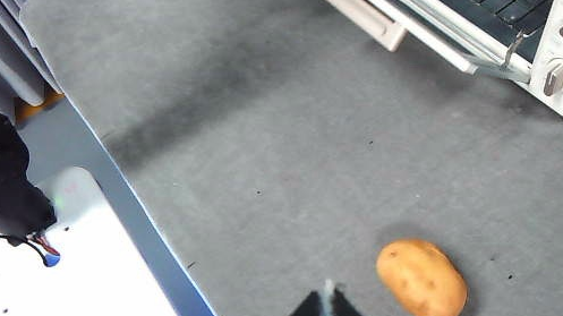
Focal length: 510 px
What would a ruler say the potato is, lengthwise, in millimeters?
88

What width must the gripper clear to close on the potato, in millimeters?
60

